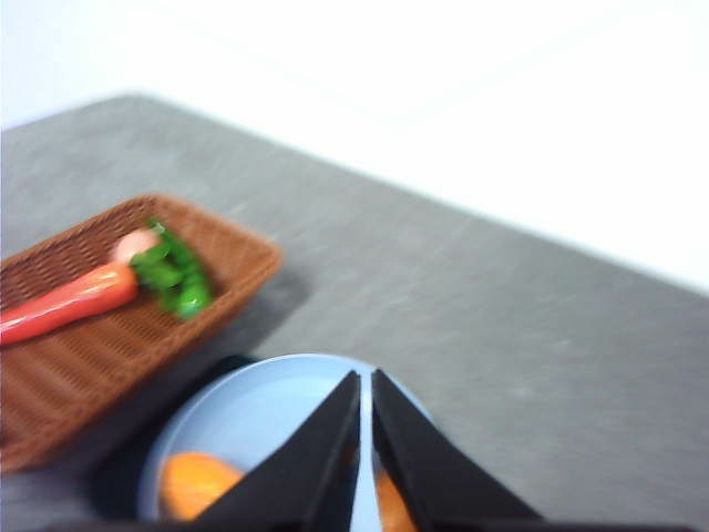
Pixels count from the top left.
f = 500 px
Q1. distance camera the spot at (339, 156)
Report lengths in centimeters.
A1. 74.0 cm

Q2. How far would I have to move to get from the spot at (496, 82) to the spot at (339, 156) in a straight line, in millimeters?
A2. 256 mm

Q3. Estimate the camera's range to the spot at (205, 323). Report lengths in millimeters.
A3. 402 mm

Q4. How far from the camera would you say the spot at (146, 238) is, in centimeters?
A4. 49.0 cm

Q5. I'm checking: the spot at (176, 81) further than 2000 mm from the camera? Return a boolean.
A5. false

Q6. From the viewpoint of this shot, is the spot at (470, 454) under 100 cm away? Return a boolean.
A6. true

